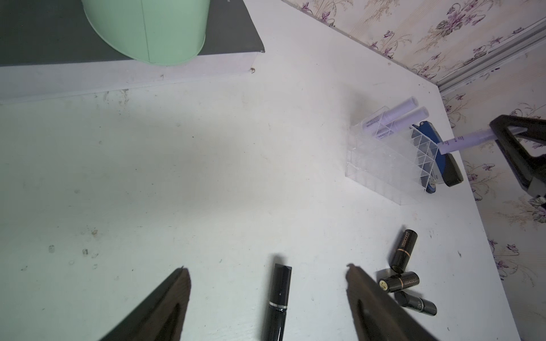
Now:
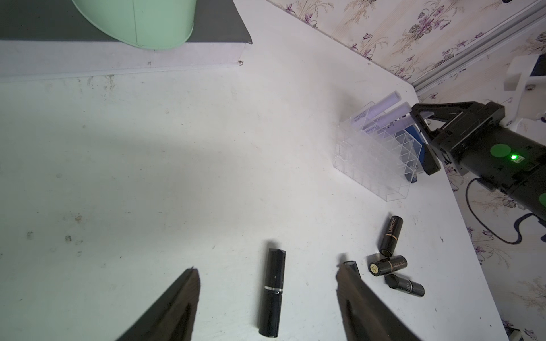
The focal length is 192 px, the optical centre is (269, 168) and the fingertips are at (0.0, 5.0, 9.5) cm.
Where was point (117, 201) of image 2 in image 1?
[129, 215]
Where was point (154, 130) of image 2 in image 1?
[165, 143]
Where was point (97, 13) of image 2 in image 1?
[111, 33]
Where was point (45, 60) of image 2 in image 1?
[64, 79]
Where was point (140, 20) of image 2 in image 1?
[152, 39]
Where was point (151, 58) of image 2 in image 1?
[164, 72]
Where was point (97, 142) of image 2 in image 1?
[112, 157]
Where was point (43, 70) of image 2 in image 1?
[63, 88]
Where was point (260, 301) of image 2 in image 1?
[264, 315]
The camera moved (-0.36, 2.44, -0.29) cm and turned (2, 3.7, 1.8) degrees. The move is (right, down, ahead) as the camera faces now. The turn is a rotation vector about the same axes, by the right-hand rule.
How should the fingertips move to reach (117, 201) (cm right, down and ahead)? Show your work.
Match in image 1: (129, 215)
Lens distortion: small
Without the rotation = (129, 215) rotated by (-2, -3.7, -1.8) degrees = (109, 230)
Parallax in y = 230 - 201 = 29 px
Pixels from centre = 230 - 168 = 62 px
Depth = (focal length * move down - pixels from centre * move ahead) / parallax = (192 * 2.44 - 62 * (-0.29)) / 29 = (468.48 - (-17.98)) / 29 = 486.46 / 29 = 16.8 cm
Right of the camera: about -13.4 cm
Down from the camera: about 2.7 cm
From the fingertips = (right, down, depth) - fingertips = (-13.4, 2.7, 16.8) - (0.0, 5.0, 9.5) = (-13.4, -2.3, 7.3) cm
Between the fingers? no
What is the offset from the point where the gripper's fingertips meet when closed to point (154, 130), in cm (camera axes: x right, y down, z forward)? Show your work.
Match in image 1: (165, 143)
Lens distortion: small
Without the rotation = (165, 143) rotated by (-2, -3.7, -1.8) degrees = (148, 153)
Parallax in y = 153 - 130 = 23 px
Pixels from centre = 153 - 168 = -15 px
Depth = (focal length * move down - pixels from centre * move ahead) / parallax = (192 * 2.44 - (-15) * (-0.29)) / 23 = (468.48 - 4.35) / 23 = 464.13 / 23 = 20.2 cm
Right of the camera: about -12.1 cm
Down from the camera: about -3.7 cm
From the fingertips = (right, down, depth) - fingertips = (-12.1, -3.7, 20.2) - (0.0, 5.0, 9.5) = (-12.1, -8.7, 10.7) cm
Between the fingers? no
